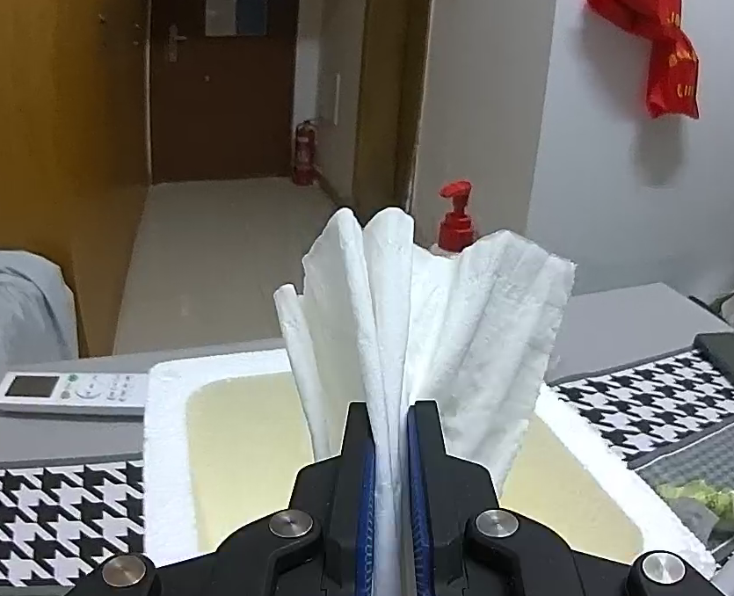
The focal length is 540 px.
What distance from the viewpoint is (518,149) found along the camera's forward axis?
153.0 cm

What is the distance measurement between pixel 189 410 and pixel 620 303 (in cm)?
63.3

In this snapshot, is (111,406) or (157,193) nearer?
(111,406)

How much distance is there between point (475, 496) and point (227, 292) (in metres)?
2.28

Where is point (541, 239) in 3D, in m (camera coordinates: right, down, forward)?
(0.525, -0.175, 1.572)

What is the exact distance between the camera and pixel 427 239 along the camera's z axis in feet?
7.23

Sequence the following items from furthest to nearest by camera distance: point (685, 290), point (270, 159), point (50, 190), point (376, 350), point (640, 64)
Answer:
point (270, 159)
point (685, 290)
point (640, 64)
point (50, 190)
point (376, 350)

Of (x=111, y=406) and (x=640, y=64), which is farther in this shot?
(x=640, y=64)

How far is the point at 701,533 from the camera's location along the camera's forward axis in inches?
11.62

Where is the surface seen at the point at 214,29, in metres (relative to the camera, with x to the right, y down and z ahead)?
(-1.078, -1.843, 3.314)

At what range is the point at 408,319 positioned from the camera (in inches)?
5.00

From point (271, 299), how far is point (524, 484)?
6.861 feet

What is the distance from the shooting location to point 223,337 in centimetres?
197.1

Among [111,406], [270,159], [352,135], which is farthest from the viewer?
[270,159]

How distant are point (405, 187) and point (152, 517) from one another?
8.071 feet

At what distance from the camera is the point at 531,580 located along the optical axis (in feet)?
0.21

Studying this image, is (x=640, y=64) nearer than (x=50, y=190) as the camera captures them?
No

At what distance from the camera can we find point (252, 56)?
349.0 centimetres

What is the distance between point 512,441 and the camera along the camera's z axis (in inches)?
5.33

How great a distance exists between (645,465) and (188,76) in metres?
3.76

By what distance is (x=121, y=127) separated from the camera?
7.418ft

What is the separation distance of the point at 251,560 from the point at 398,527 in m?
0.04

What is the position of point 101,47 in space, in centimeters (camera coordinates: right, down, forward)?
(-97.3, -89.5, 163.9)
